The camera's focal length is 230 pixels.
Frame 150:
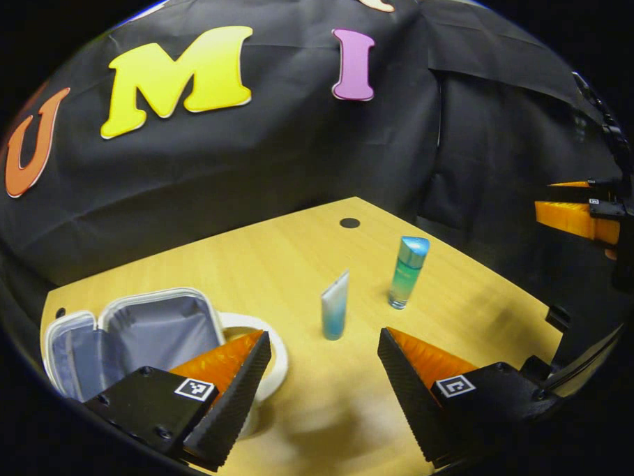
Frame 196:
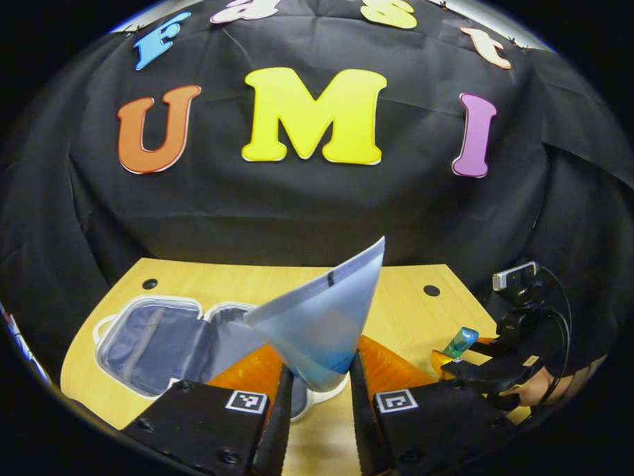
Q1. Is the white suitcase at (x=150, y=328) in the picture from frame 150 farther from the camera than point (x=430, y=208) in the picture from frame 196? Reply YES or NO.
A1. NO

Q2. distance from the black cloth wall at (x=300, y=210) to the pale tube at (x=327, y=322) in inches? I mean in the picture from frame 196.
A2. 19.0 inches

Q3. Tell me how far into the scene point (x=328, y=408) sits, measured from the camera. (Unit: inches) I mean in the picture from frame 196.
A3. 10.0 inches

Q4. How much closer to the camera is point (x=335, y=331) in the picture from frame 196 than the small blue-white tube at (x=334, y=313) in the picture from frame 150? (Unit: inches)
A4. 6.1 inches

